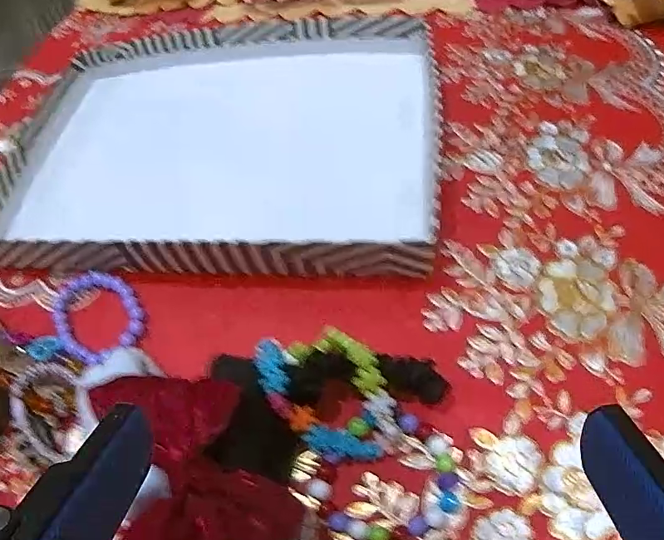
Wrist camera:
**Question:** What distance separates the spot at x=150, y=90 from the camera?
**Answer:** That's 42 centimeters.

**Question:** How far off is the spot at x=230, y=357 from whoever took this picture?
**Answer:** Maybe 25 centimeters.

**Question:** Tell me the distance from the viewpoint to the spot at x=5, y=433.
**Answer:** Depth: 26 centimeters.

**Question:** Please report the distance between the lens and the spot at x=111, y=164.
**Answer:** Its depth is about 38 centimeters.

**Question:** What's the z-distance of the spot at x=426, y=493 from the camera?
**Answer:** About 22 centimeters.

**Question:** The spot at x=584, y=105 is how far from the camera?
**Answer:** 35 centimeters, roughly.

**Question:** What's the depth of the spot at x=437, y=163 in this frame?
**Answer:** About 28 centimeters from the camera.

